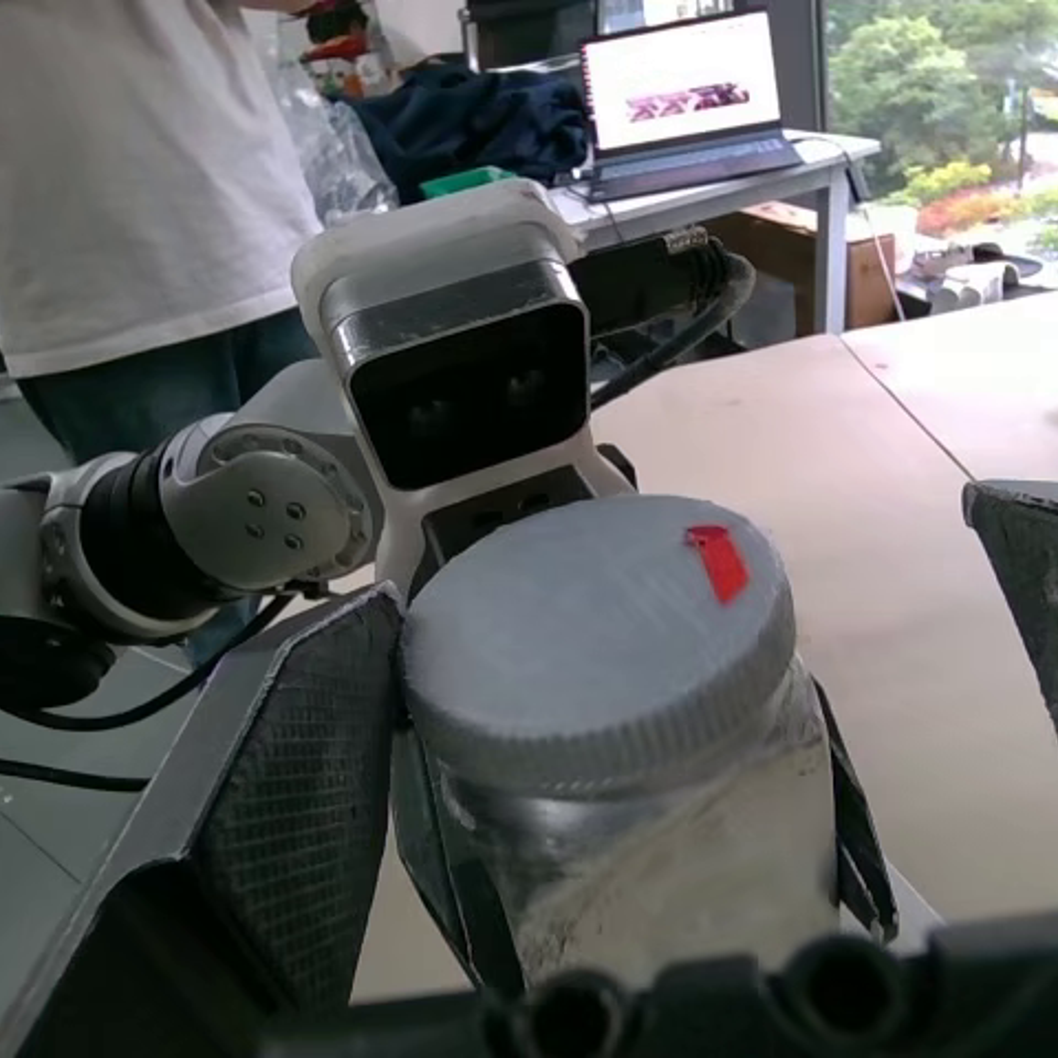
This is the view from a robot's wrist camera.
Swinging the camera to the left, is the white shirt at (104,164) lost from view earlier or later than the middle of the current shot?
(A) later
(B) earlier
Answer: (A) later
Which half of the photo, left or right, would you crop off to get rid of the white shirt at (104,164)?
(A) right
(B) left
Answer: (B) left
